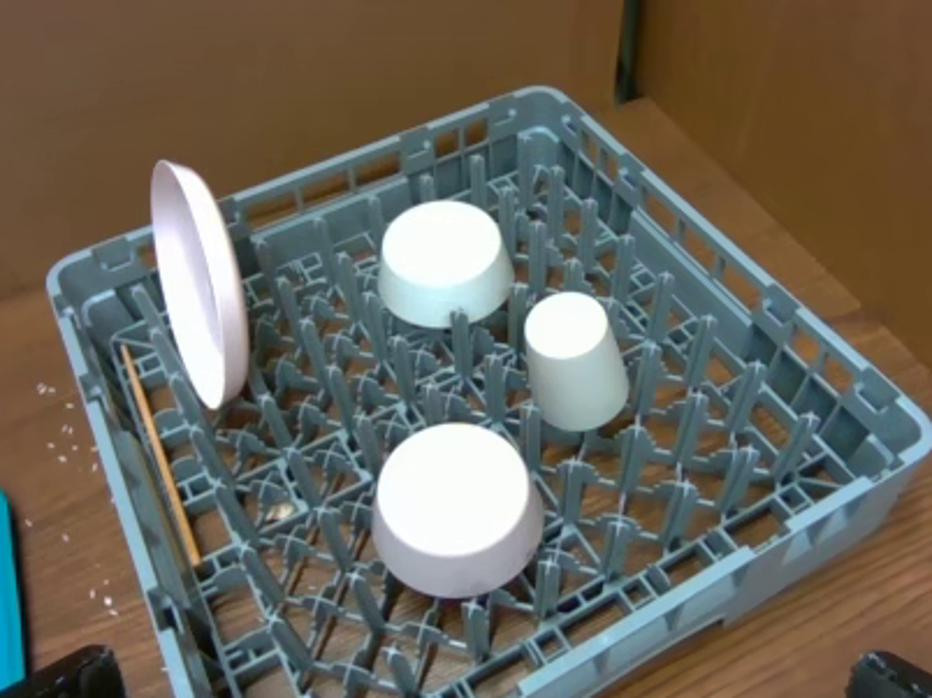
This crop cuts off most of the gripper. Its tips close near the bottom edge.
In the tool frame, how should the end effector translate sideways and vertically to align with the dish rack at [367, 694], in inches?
left 3.1 inches and down 12.0 inches
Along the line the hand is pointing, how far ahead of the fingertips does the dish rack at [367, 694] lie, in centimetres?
~30.5 centimetres
